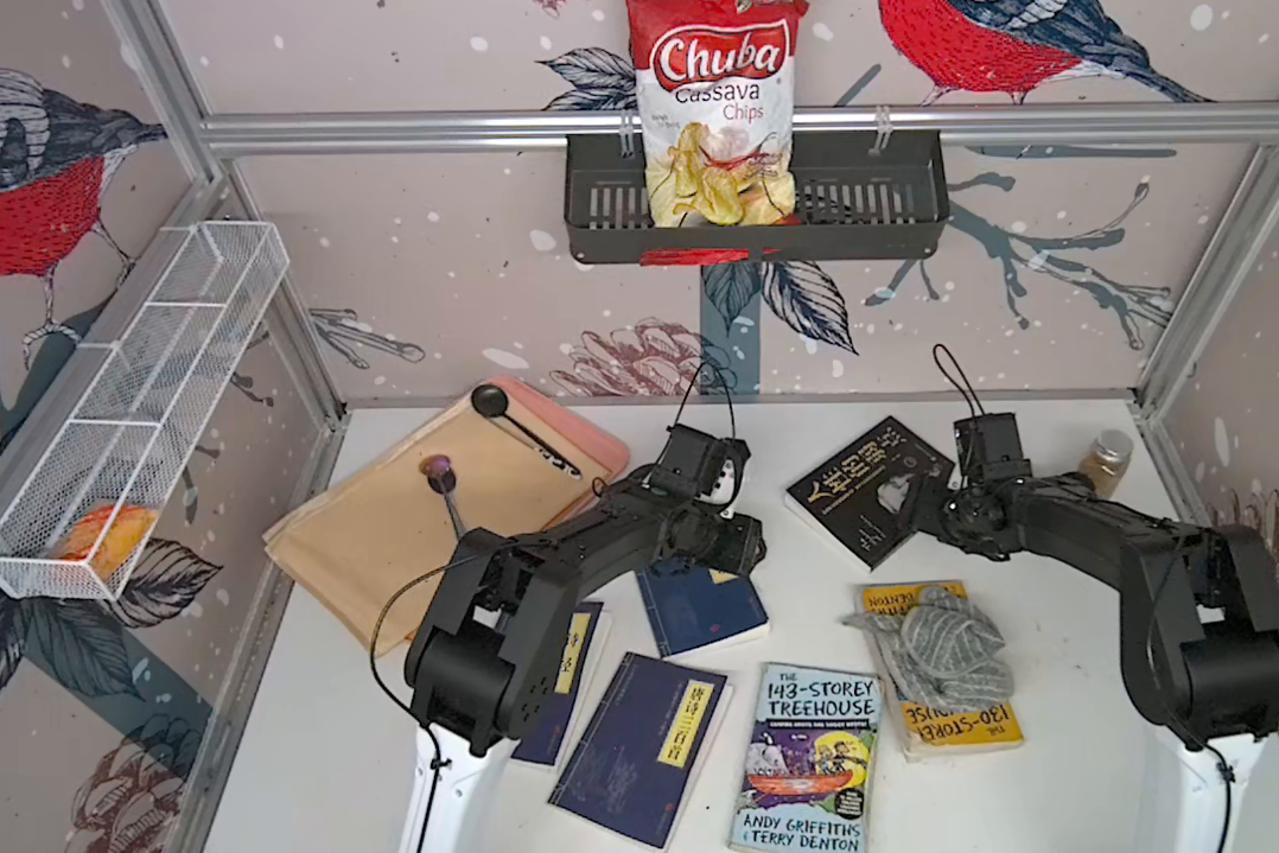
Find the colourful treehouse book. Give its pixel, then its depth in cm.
(810, 734), 88.9 cm
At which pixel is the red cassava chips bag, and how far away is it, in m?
(716, 103), 0.833 m
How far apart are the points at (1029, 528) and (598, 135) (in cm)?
61.7
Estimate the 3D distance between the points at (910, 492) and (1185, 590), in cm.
42.7
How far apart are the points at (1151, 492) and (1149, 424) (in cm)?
17.6
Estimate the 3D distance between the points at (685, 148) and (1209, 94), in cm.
59.7
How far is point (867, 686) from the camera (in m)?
0.91
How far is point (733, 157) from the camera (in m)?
0.85
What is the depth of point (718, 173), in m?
0.86
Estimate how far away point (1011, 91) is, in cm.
96.2
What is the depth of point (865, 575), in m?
1.04
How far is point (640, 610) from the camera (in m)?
1.02
